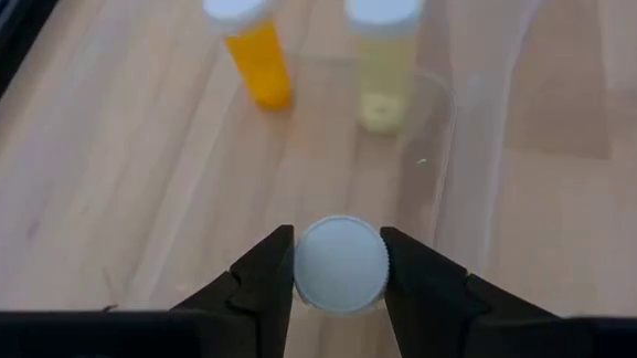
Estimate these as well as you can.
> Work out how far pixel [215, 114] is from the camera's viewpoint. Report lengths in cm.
19.4
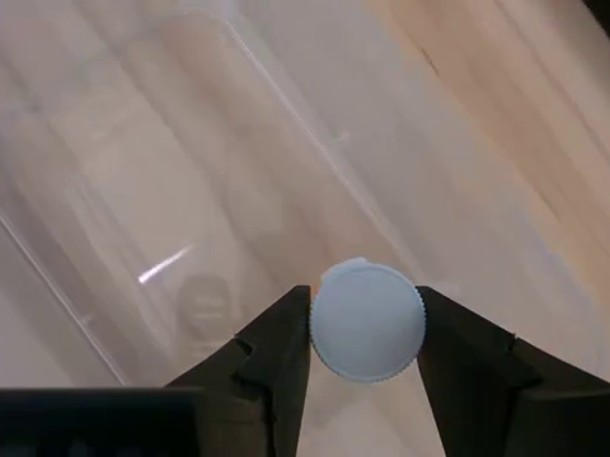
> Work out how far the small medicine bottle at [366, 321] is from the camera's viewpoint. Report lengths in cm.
9.7
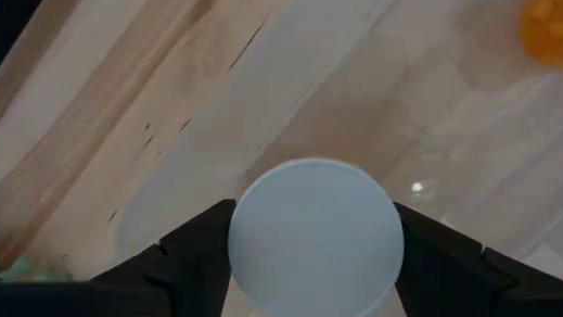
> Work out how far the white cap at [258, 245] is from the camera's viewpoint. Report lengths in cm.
9.0
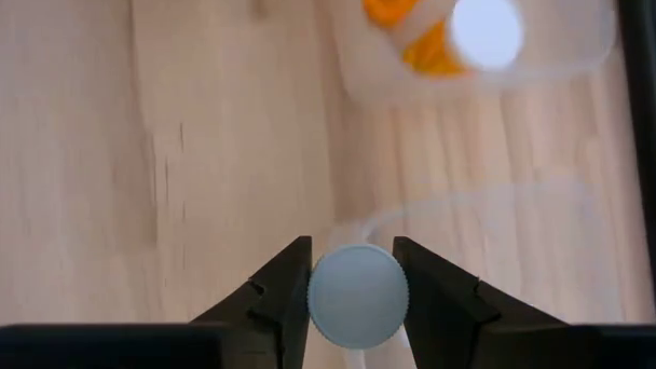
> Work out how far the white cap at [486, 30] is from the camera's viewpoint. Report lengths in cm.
18.9
